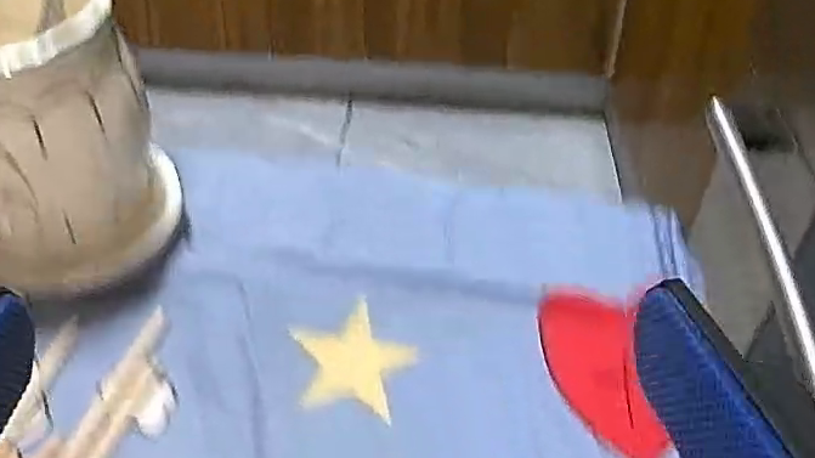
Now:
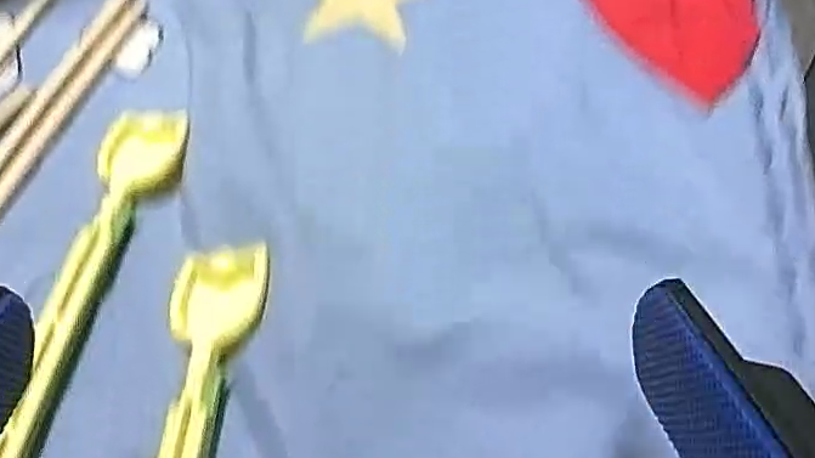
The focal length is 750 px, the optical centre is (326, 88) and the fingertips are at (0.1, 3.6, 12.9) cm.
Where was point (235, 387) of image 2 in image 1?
out of view
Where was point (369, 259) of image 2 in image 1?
out of view
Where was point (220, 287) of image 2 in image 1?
out of view
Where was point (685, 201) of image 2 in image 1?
out of view
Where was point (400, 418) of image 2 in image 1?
out of view
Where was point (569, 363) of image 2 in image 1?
out of view
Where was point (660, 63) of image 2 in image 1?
[612, 431]
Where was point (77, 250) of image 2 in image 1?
out of view
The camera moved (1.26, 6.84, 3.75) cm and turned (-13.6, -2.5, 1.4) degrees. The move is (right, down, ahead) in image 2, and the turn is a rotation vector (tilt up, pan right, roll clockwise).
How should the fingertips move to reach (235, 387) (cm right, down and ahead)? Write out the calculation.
In image 1: out of view, so can't triangulate
Estimated depth ≈ 15.4 cm
Right of the camera ≈ -2.0 cm
Down from the camera ≈ 6.5 cm
From the fingertips = (right, down, depth) − fingertips = (-2.0, 6.5, 15.4) − (0.1, 3.6, 12.9) = (-2.1, 2.9, 2.5) cm
If I closed now, would that point be between the fingertips? no
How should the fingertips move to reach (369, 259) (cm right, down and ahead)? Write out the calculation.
In image 1: out of view, so can't triangulate
Estimated depth ≈ 17.4 cm
Right of the camera = (x − centre x) × depth / focal length = (369 − 326) × 17.4 / 750 = 1.0 cm
Down from the camera = (y − centre y) × depth / focal length = (259 − 88) × 17.4 / 750 = 4.0 cm
From the fingertips = (right, down, depth) − fingertips = (1.0, 4.0, 17.4) − (0.1, 3.6, 12.9) = (0.9, 0.4, 4.5) cm
If I closed now, would that point be between the fingertips? no
